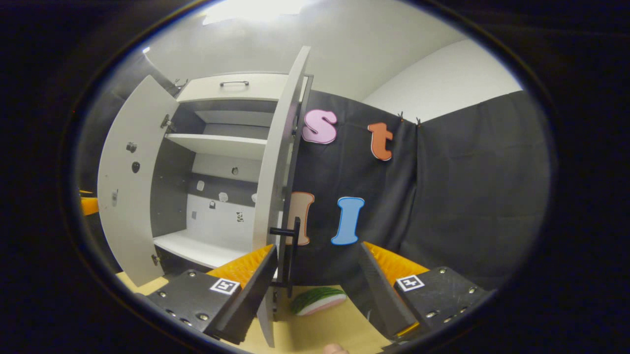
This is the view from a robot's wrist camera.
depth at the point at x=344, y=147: 83.6 centimeters.
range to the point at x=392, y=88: 141.1 centimeters.
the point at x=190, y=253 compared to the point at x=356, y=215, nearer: The point at x=190, y=253.
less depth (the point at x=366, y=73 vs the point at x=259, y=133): The point at x=259, y=133.
